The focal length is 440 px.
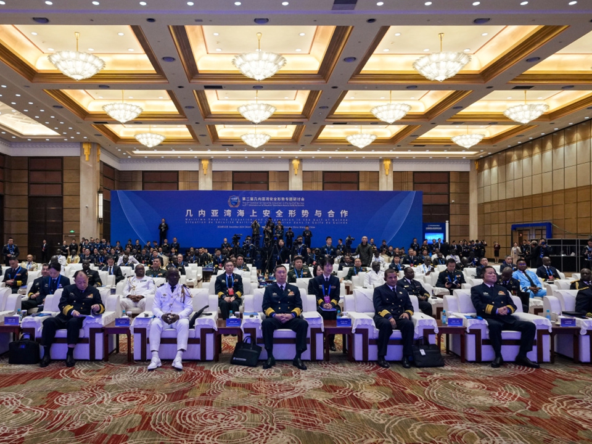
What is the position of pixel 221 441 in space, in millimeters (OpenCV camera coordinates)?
(-519, 1526, 3065)

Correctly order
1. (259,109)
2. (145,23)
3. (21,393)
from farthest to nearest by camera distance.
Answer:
(259,109) → (145,23) → (21,393)

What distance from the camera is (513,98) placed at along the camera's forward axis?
14963 mm

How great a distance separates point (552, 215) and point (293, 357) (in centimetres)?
1698

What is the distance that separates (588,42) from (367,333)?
9709 mm

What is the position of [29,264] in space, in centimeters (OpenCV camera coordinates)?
(-636, 102, 1026)

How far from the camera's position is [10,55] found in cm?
978

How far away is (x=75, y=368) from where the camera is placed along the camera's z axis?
4.70 m

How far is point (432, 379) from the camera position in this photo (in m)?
4.51

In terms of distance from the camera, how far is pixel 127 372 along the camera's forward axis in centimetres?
457

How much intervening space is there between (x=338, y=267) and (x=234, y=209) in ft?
25.5

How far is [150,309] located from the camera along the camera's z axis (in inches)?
225

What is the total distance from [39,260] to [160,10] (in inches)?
612

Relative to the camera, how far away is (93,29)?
930 centimetres

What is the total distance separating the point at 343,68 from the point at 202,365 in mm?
8097

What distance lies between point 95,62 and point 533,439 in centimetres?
977

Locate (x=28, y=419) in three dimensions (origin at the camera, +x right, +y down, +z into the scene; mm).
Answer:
(-2083, 1537, 3345)

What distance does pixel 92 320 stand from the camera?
496 cm

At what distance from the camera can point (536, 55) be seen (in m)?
10.1

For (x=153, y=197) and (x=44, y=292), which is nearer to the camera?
(x=44, y=292)

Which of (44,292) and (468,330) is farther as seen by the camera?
(44,292)

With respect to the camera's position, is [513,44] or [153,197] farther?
[153,197]

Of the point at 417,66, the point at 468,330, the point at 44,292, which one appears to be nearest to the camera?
the point at 468,330
